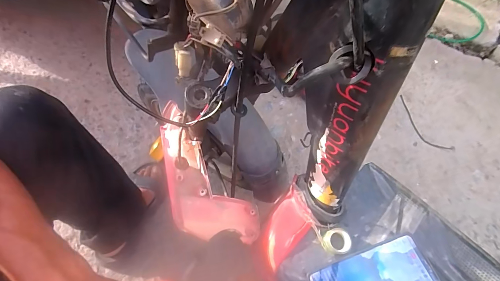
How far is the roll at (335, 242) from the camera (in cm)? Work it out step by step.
Endpoints: (321, 240), (351, 241)
True size ≈ 4.4 cm
Apparent size = √((351 - 321)² + (241 - 240)²) = 30 px
Focal length ≈ 280 px
Distance = focal length × true size / apparent size = 280 × 4.4 / 30 = 41.1 cm
